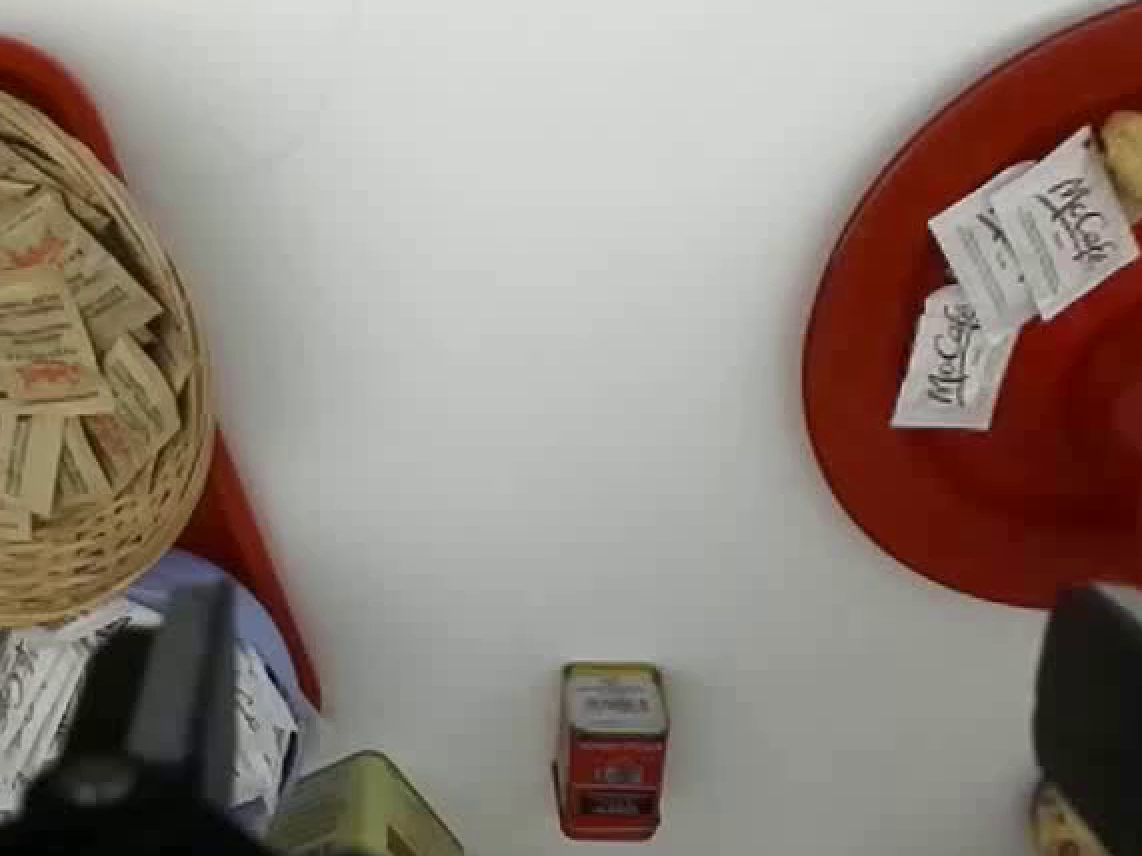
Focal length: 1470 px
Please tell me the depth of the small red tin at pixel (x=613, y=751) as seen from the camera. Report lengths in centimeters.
around 65.1 cm

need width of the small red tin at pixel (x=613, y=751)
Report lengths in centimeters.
around 4.8 cm

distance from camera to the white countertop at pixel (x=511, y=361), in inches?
around 23.2 in

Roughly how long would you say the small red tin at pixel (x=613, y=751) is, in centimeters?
around 8.3 cm

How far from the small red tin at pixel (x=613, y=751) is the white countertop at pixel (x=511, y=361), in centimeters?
around 18.7 cm

